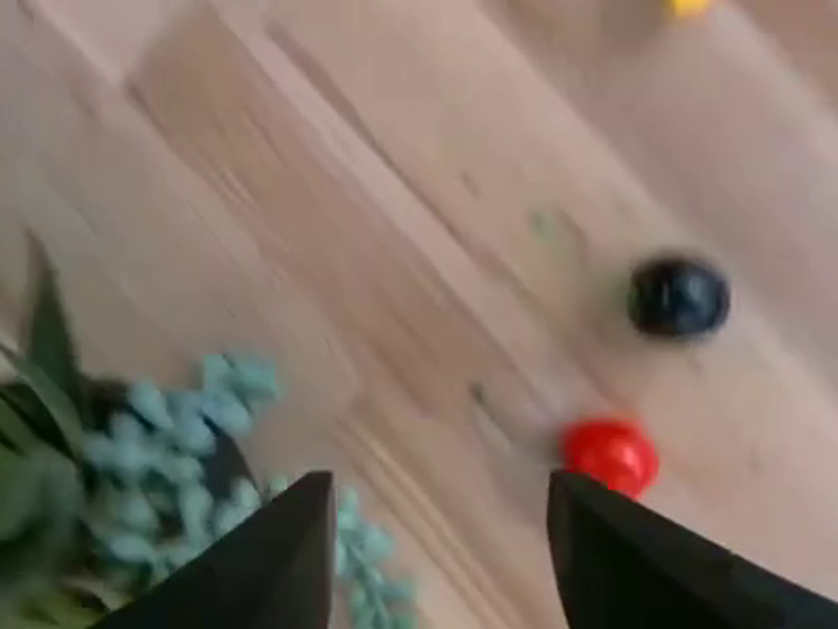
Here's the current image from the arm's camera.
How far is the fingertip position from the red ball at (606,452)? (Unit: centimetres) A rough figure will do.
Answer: 9cm from the fingertips.
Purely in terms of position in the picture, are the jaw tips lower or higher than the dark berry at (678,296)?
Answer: The jaw tips are lower in the picture.
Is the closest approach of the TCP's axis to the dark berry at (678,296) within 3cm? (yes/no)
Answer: No
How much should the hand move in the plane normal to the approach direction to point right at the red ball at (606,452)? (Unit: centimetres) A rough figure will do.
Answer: You'd move 5cm to the right and 3cm down.
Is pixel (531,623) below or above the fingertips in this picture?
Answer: Pixel (531,623) appears below the fingertips in the picture.
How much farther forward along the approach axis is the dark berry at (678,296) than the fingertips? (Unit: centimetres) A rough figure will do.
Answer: 7cm.
